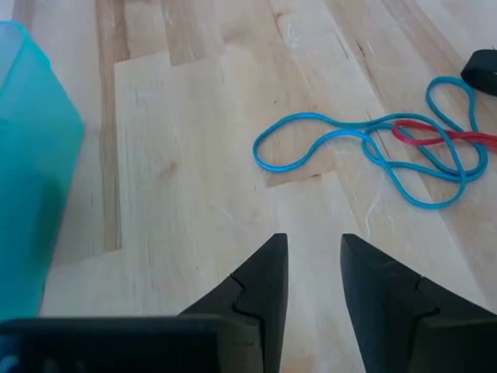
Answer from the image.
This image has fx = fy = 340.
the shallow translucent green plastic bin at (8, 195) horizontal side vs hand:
left
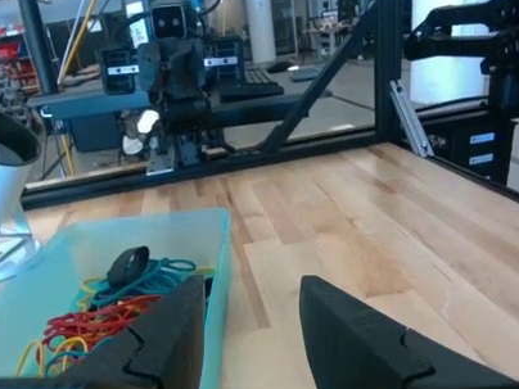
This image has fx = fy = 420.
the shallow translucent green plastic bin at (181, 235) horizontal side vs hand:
left
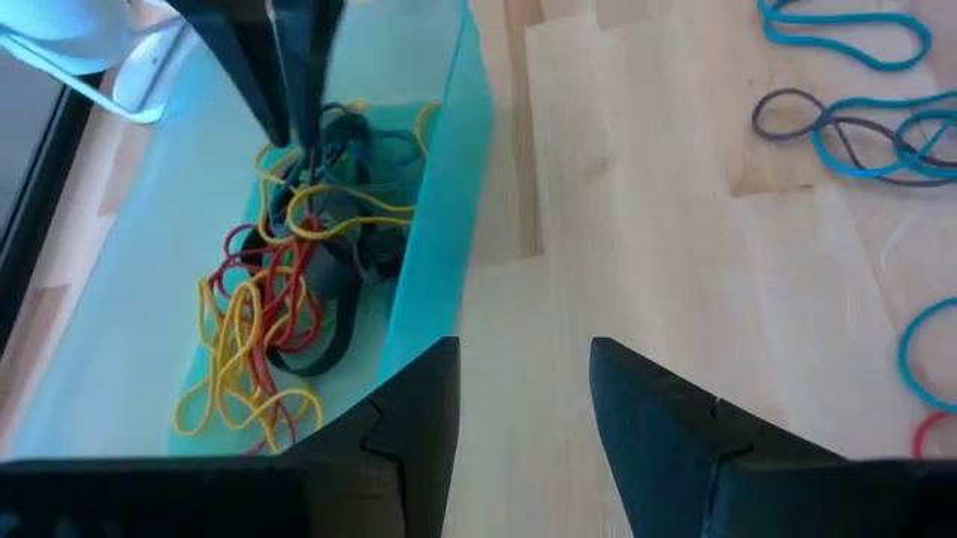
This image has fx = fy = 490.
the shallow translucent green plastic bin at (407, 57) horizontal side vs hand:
left
